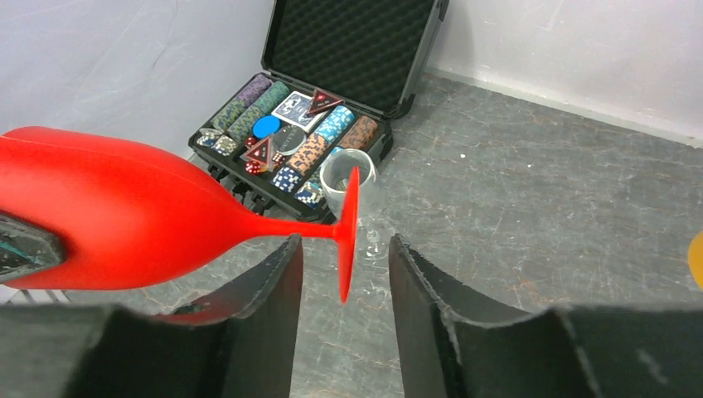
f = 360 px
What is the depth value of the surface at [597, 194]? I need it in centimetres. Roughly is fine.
49 cm

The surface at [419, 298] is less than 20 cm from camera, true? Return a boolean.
true

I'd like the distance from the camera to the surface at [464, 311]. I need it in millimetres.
72 mm

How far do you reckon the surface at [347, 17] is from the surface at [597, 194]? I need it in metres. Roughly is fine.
0.48 m

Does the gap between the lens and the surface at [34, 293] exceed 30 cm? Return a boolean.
true

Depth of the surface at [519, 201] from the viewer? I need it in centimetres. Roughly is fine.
51 cm

